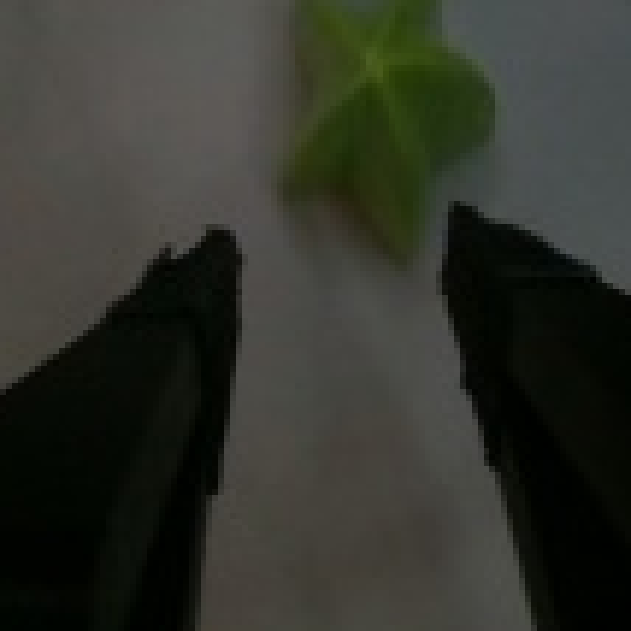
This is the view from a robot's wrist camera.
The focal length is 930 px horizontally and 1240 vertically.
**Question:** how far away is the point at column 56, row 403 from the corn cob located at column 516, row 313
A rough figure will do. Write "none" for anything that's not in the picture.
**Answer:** none

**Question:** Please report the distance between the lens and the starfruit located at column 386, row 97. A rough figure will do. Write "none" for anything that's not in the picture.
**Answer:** about 18 centimeters

